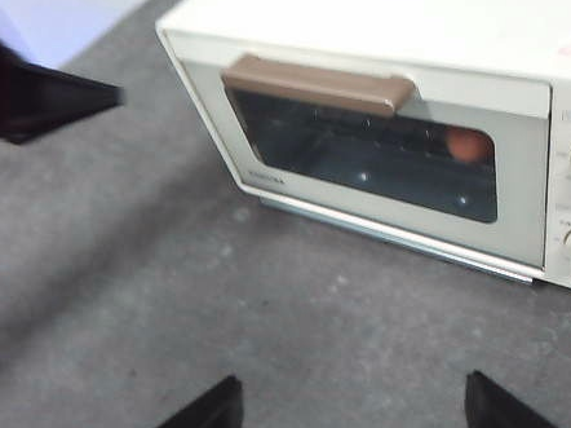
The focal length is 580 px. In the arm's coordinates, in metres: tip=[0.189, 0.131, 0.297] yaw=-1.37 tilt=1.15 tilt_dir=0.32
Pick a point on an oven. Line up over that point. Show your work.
Oven: pixel (445, 100)
Going straight down, the gripper lands: below the image
Error right in the image ≈ 0.033 m
Error up in the image ≈ 0.237 m
Image right, in the arm's axes = (cos(yaw), sin(yaw)) = (cos(-1.37), sin(-1.37)) = (0.199, -0.980)
Image up, in the arm's axes = (-sin(yaw), cos(yaw)) = (0.980, 0.199)
Move = error right × image right + error up × image up = 0.033 × (0.199, -0.980) + 0.237 × (0.980, 0.199) = (0.239, 0.015) m
Goal = tip + move = (0.189, 0.131) + (0.239, 0.015) = (0.428, 0.146) m
Distance to move = √(0.239² + 0.015²) = 0.239 m
Lined up before moving (within 0.02 m)? 0.239 ≥ 0.02, so no
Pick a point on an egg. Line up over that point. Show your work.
Egg: pixel (469, 144)
Going straight down, the gripper lands: below the image
Error right in the image ≈ 0.044 m
Error up in the image ≈ 0.251 m
Image right, in the arm's axes = (cos(yaw), sin(yaw)) = (cos(-1.37), sin(-1.37)) = (0.199, -0.980)
Image up, in the arm's axes = (-sin(yaw), cos(yaw)) = (0.980, 0.199)
Move = error right × image right + error up × image up = 0.044 × (0.199, -0.980) + 0.251 × (0.980, 0.199) = (0.255, 0.007) m
Goal = tip + move = (0.189, 0.131) + (0.255, 0.007) = (0.444, 0.138) m
Distance to move = √(0.255² + 0.007²) = 0.255 m
Lined up before moving (within 0.02 m)? 0.255 ≥ 0.02, so no
